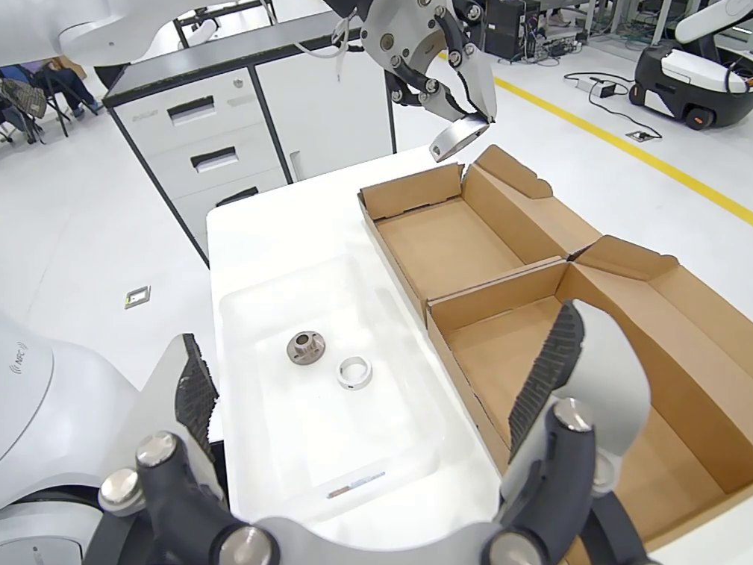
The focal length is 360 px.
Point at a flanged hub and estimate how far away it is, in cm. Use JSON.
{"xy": [305, 347], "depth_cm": 50.6}
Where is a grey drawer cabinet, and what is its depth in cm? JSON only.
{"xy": [216, 133], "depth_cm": 99.0}
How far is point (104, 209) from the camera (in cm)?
230.3
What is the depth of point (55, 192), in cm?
264.6
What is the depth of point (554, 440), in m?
0.07
